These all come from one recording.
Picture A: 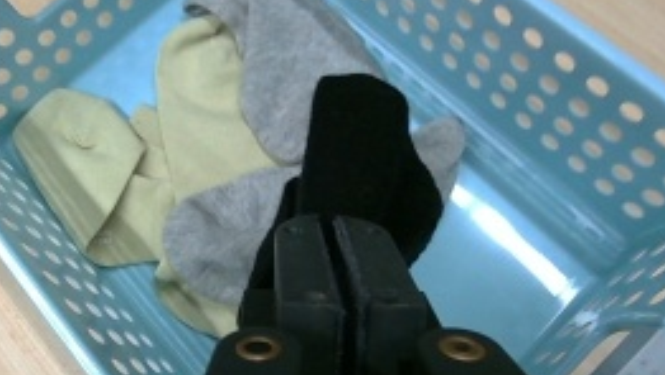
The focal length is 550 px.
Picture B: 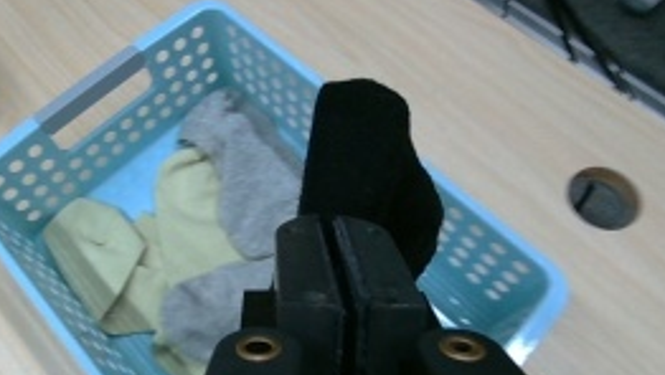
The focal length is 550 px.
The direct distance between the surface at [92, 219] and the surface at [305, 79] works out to 181 mm.
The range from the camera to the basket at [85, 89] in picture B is 342 mm.
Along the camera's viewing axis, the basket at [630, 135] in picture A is 222 mm out.
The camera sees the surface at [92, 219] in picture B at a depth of 380 mm.
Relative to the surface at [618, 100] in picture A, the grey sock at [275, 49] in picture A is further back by 75 mm.
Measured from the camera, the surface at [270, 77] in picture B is 387 mm away.
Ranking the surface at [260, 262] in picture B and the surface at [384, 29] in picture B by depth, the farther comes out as the surface at [384, 29] in picture B.
